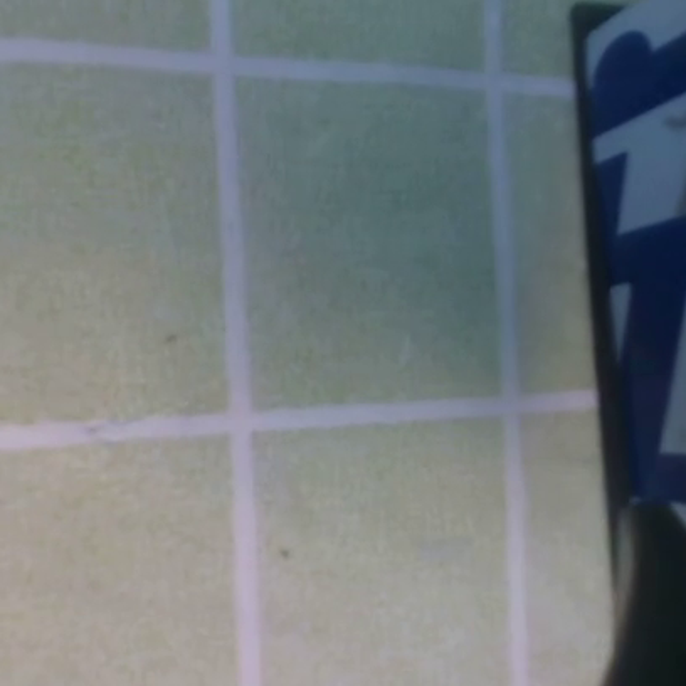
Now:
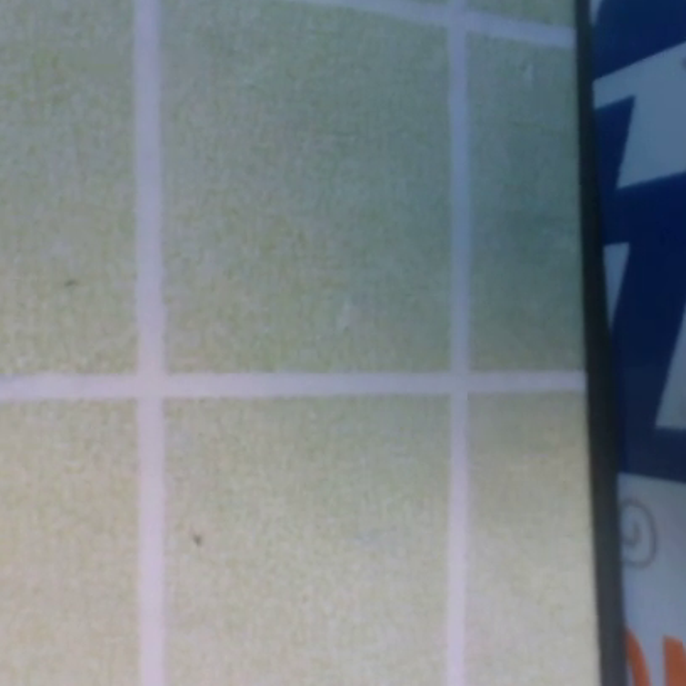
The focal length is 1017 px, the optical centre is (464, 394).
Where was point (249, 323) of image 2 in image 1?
[322, 363]
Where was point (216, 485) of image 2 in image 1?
[299, 506]
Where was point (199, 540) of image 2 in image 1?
[286, 554]
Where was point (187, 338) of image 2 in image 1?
[269, 380]
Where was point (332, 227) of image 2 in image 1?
[390, 275]
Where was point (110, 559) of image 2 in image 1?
[212, 573]
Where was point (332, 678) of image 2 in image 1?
[408, 674]
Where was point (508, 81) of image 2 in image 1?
[542, 134]
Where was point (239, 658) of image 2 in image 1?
[326, 657]
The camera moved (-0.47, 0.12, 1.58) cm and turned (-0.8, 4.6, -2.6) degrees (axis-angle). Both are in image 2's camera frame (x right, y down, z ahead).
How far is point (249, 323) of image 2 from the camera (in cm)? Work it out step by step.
Match in image 1: (322, 363)
Lens distortion: small
With the camera's turn undone = (322, 363) rotated by (0.8, -4.6, 2.6) degrees = (239, 340)
Parallax in y = 340 − 323 = 17 px
Pixels from centre = 340 − 394 = -54 px
Depth = (focal length × move down − pixels from centre × move ahead) / parallax = (1017 × 0.12 − (-54) × 1.58) / 17 = (122.04 − (-85.32)) / 17 = 207.36 / 17 = 12.2 cm
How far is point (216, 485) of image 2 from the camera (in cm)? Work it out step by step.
Match in image 1: (299, 506)
Lens distortion: small
With the camera's turn undone = (299, 506) rotated by (0.8, -4.6, 2.6) degrees = (210, 484)
Parallax in x = 210 − 216 = -6 px, too small to triangulate
Depth ≈ 12.5 cm
